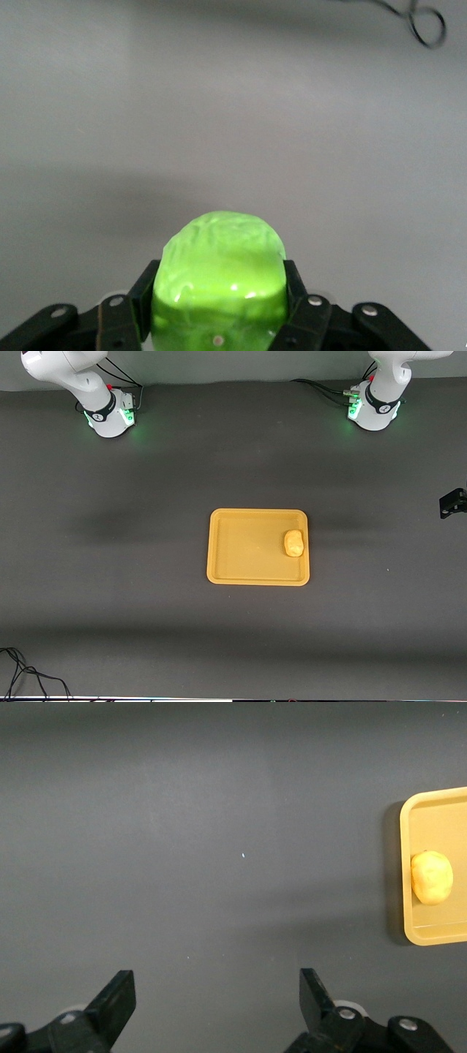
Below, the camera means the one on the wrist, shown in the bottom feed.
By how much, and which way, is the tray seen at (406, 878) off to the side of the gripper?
The lateral move that lines the hand up with the tray seen at (406, 878) is 30.3 cm to the right.
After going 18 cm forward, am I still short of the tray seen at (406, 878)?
Yes
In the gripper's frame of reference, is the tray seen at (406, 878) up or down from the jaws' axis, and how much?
From the hand camera's perspective, the tray seen at (406, 878) is offset from the gripper centerline by 3.9 cm up.
